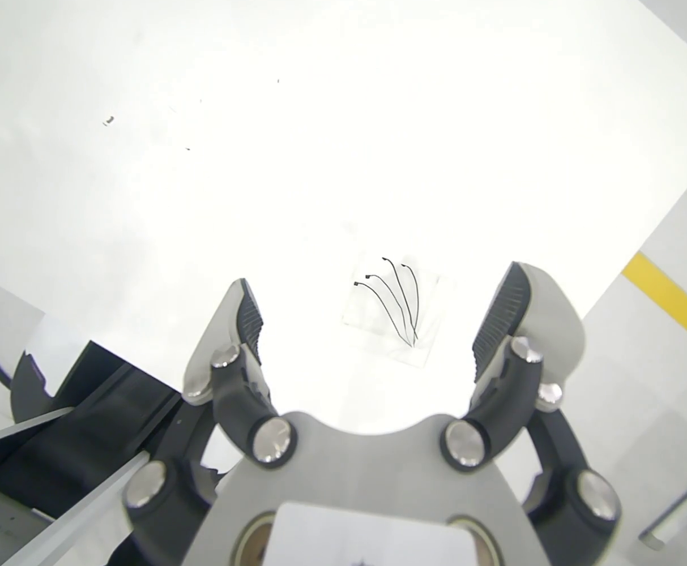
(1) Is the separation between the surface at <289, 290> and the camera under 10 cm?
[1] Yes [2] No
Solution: [2]
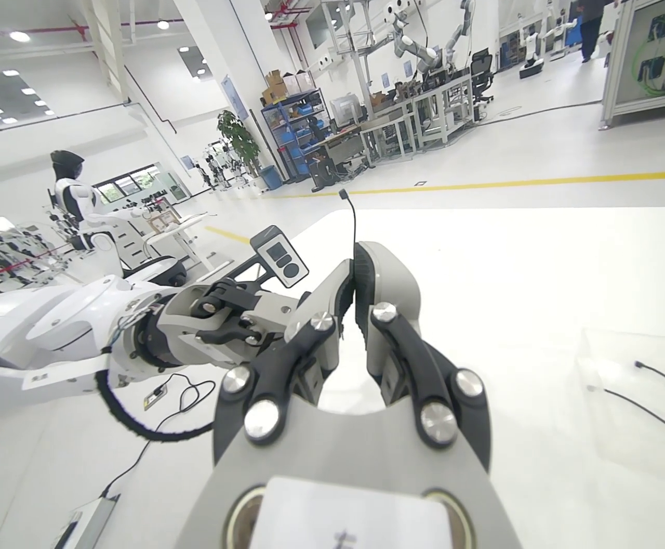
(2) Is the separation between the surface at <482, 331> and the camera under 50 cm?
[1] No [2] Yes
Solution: [2]
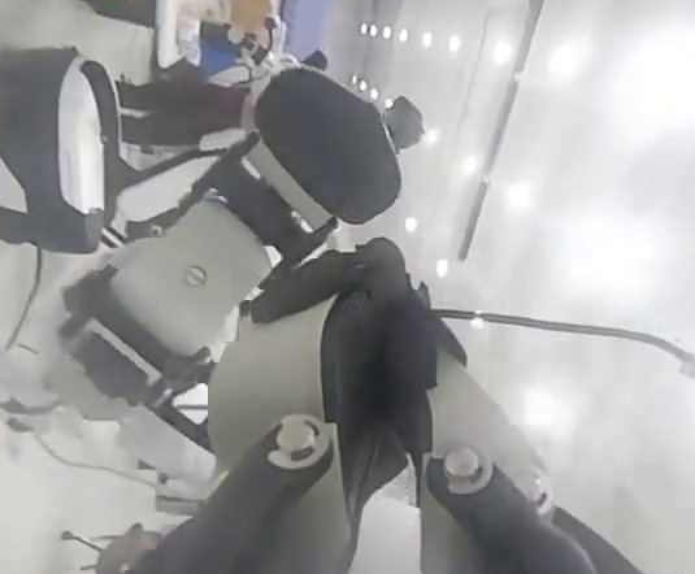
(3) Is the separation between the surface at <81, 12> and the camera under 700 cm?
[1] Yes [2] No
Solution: [1]
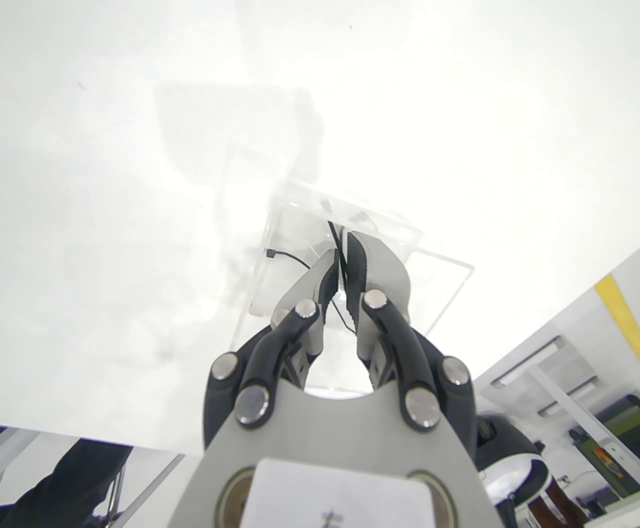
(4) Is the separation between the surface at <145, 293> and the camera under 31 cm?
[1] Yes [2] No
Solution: [1]
